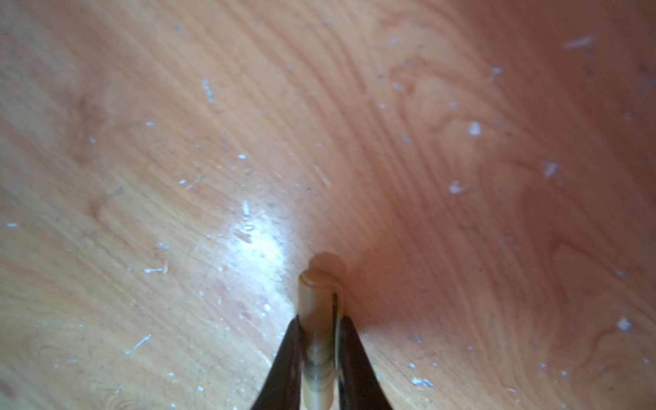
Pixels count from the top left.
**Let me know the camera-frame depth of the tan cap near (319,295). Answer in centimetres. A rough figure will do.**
9 cm.

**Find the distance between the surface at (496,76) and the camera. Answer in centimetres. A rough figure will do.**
7 cm.

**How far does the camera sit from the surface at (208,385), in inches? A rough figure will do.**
5 in.

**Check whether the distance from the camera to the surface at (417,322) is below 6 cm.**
No.

